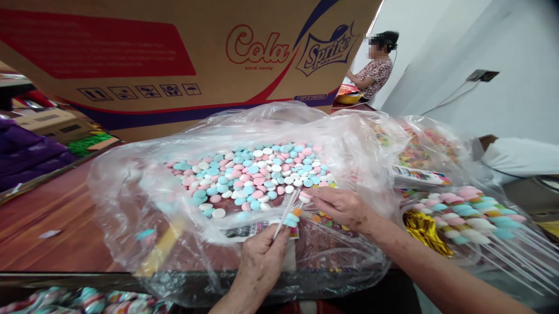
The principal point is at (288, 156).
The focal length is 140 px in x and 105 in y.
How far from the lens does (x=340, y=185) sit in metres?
0.332

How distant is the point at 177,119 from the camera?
15.17 inches

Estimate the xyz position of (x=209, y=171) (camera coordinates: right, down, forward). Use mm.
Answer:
(-194, 50, 338)

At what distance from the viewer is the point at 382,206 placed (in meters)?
0.247

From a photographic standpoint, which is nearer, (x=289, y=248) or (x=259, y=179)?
(x=289, y=248)

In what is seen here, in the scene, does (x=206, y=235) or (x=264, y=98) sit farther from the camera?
(x=264, y=98)

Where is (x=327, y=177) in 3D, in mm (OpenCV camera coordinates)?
(102, 74, 361)

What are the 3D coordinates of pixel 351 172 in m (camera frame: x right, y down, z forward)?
(0.140, 0.047, 0.302)

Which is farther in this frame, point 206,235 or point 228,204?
point 228,204

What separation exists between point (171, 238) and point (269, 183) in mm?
215

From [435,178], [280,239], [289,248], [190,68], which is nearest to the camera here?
[280,239]

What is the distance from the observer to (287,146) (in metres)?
0.359

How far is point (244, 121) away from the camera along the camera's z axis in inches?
12.94

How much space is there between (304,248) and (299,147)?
27.8 centimetres

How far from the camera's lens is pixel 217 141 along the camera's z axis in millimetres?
294

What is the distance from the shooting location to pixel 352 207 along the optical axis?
0.670 ft

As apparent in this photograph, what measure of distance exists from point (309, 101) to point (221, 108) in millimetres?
303

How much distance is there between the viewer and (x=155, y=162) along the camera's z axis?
1.096ft

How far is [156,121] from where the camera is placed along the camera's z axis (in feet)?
1.233

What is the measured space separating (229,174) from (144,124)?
0.989 feet

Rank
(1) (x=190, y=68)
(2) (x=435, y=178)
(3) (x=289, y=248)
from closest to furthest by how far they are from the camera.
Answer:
1. (3) (x=289, y=248)
2. (1) (x=190, y=68)
3. (2) (x=435, y=178)

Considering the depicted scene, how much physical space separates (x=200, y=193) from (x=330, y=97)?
0.577 meters

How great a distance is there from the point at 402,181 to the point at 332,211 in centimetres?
24.4
